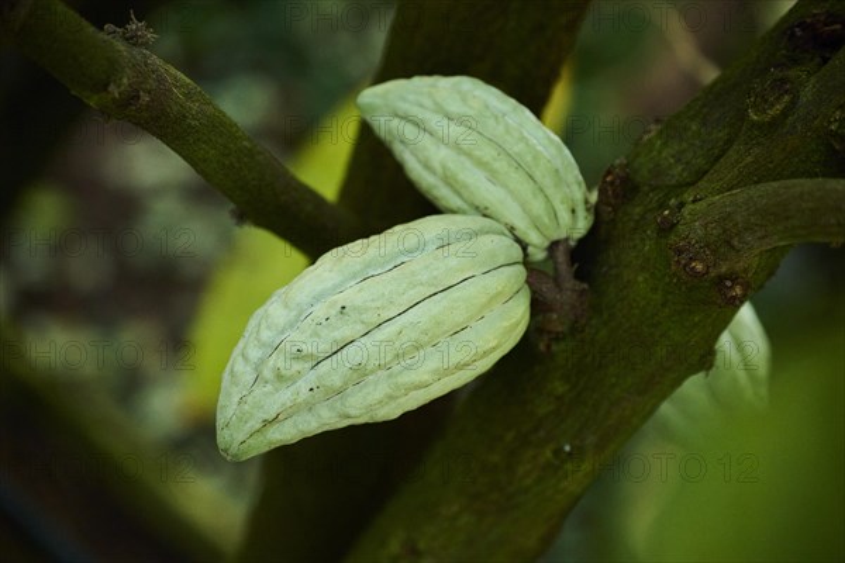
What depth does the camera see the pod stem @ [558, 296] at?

I'd say 79.5 centimeters.

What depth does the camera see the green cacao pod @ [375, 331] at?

I'd say 73.4 centimeters.

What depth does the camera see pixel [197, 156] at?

I'd say 73.7 centimeters.

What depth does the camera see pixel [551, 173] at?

I'd say 79.0 centimeters.

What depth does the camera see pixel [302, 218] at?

I'd say 80.5 centimeters.

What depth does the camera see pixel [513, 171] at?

I'd say 79.1 centimeters.

